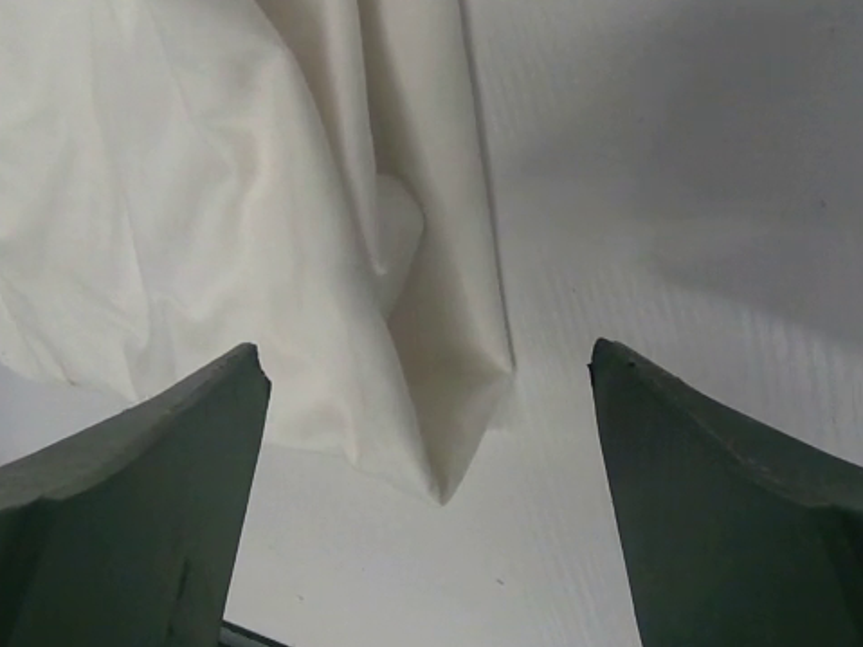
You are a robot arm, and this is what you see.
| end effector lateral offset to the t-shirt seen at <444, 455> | Right: 0.4 centimetres. |
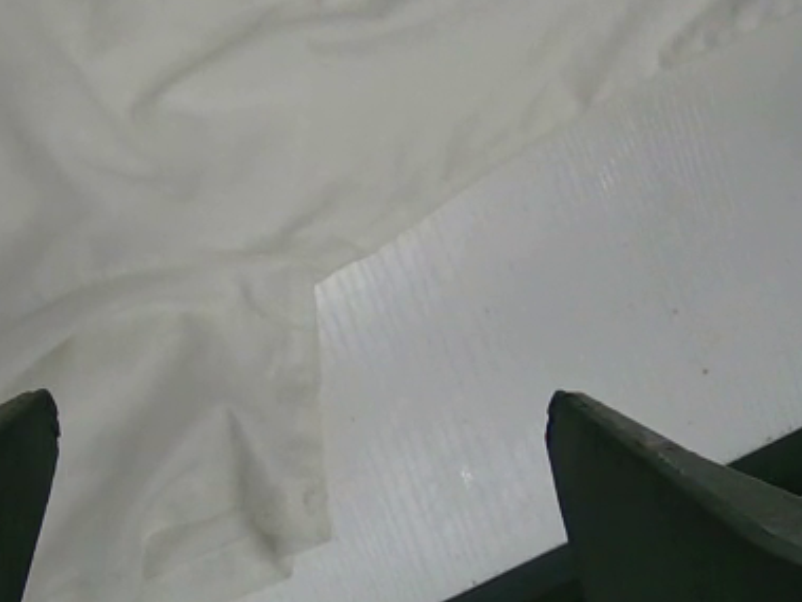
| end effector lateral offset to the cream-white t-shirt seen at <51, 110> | Left: 9.0 centimetres. |
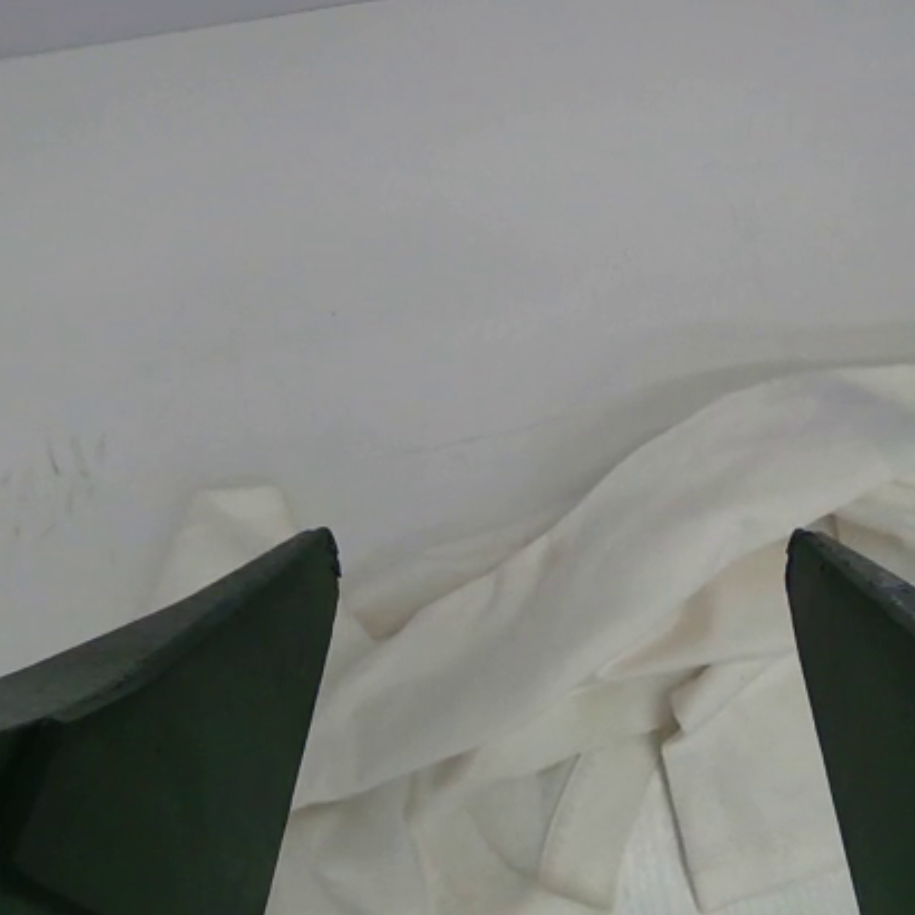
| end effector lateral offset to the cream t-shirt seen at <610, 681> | Right: 1.6 centimetres. |
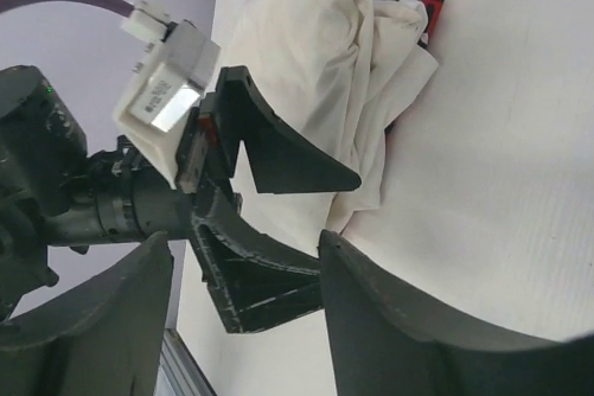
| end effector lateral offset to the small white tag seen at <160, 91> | Left: 4.0 centimetres. |
